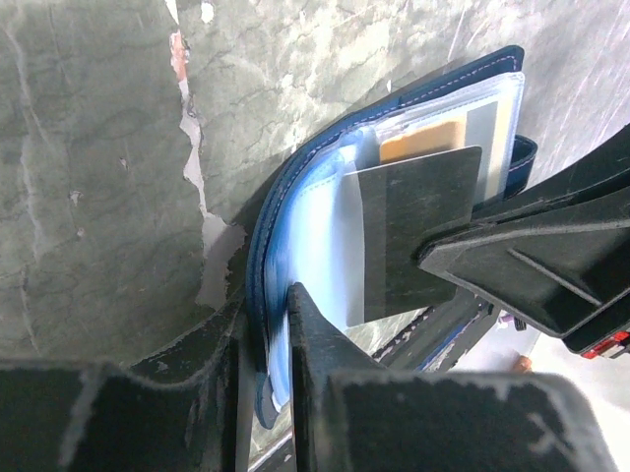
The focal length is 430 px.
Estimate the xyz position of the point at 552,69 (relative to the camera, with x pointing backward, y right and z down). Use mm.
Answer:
(-279, 152, -107)

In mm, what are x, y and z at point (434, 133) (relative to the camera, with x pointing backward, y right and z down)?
(-157, 43, -37)

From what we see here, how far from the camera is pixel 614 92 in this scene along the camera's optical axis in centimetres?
43.0

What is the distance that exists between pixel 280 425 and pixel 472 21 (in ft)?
0.681

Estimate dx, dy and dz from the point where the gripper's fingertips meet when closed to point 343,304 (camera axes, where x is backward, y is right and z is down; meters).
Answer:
(-0.041, 0.027, 0.012)

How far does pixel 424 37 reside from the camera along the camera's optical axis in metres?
0.164

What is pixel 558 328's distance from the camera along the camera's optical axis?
0.195m

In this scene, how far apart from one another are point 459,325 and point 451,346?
0.061ft

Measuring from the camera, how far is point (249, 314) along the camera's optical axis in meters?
0.119

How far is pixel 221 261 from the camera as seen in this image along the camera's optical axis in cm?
13.5

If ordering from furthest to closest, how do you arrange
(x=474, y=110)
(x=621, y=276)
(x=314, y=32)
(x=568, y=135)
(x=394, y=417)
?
(x=568, y=135) → (x=621, y=276) → (x=474, y=110) → (x=314, y=32) → (x=394, y=417)

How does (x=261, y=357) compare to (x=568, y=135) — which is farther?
(x=568, y=135)

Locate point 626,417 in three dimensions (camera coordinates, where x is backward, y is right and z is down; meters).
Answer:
(-0.898, 0.639, 0.373)

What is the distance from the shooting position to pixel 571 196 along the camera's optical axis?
0.580 ft

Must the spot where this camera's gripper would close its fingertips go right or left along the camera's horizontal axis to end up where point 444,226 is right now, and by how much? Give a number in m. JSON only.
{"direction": "right", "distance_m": 0.067}

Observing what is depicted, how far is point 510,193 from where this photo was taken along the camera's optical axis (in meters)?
0.203

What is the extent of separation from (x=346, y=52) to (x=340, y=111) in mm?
19

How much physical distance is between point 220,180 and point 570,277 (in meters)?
0.155

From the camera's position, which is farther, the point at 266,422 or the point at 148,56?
the point at 266,422

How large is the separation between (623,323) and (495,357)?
442mm

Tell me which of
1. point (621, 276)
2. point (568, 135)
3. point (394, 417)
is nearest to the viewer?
point (394, 417)

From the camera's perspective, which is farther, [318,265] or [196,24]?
[318,265]

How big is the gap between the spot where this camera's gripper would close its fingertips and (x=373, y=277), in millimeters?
55

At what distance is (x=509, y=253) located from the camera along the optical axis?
0.586 ft

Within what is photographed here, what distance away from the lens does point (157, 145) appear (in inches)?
4.01

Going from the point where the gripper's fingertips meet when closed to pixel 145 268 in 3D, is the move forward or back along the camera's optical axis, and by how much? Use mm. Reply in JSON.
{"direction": "back", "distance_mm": 34}

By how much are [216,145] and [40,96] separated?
0.044m
